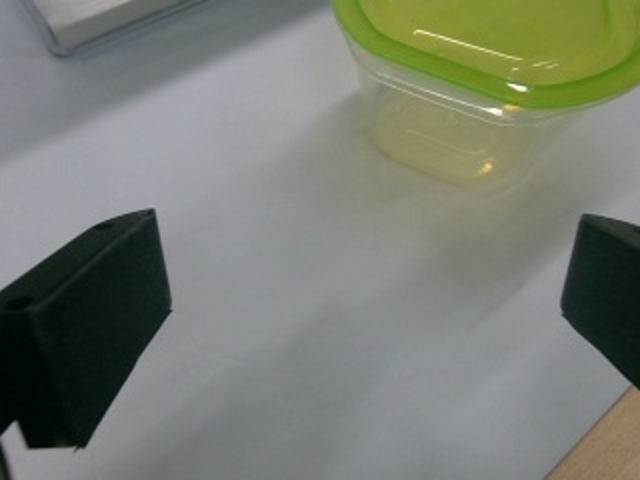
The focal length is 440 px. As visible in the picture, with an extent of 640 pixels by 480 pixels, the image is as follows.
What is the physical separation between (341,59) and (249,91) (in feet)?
0.155

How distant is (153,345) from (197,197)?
2.28 inches

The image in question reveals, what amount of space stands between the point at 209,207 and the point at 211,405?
0.072 metres

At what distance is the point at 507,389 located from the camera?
134 mm

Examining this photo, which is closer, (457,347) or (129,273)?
(129,273)

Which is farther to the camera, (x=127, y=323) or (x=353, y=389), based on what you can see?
(x=353, y=389)

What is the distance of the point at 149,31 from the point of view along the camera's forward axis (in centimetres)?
21.5

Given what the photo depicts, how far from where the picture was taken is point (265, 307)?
0.487ft

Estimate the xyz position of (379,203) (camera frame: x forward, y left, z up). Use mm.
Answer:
(168, -23, 14)

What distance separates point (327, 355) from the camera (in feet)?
0.460

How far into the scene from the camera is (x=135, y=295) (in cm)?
8.4

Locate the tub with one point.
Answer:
(503, 69)

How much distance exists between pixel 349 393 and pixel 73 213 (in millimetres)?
122

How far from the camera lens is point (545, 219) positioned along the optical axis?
164 mm

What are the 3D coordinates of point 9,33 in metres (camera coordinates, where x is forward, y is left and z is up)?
(0.217, 0.152, 0.101)

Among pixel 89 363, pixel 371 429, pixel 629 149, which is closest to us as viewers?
pixel 89 363

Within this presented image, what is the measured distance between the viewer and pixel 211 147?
18.2 cm

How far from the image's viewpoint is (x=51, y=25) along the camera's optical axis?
0.199 meters
